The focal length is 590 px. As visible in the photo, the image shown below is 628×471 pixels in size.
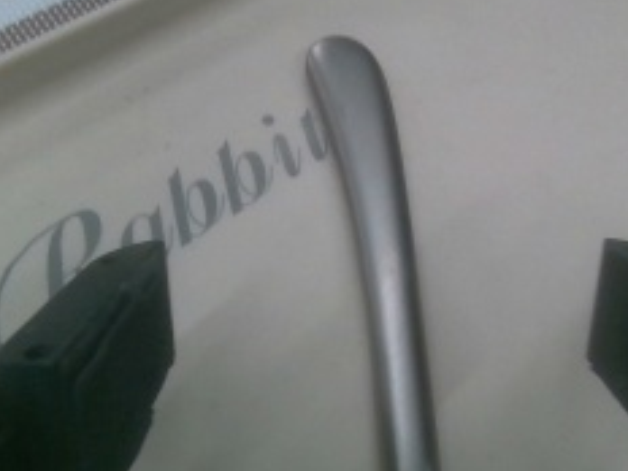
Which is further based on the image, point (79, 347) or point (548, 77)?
point (548, 77)

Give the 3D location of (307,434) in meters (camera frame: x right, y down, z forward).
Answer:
(-0.001, 0.040, 0.118)

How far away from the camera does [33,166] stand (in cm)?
13.4

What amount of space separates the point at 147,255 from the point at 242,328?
4.1 centimetres

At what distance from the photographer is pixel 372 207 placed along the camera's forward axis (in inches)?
5.40

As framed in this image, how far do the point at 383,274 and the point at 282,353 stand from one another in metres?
0.028

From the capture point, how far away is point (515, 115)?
0.151 meters

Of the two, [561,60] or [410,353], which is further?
[561,60]

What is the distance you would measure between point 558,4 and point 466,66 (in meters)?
0.038

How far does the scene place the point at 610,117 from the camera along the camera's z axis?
0.153 meters

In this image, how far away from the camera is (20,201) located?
5.16 inches

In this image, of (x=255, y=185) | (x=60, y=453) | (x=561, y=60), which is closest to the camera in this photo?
(x=60, y=453)

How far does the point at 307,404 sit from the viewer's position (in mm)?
120

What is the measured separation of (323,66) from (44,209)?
75 millimetres

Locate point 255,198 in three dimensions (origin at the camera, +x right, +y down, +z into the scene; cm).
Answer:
(-1.3, -0.8, 13.6)

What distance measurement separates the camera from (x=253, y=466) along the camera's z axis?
115 mm

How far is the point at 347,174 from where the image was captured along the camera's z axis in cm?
14.0

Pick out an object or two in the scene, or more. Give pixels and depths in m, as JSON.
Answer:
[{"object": "silver utensil handle", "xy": [380, 266], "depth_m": 0.132}]
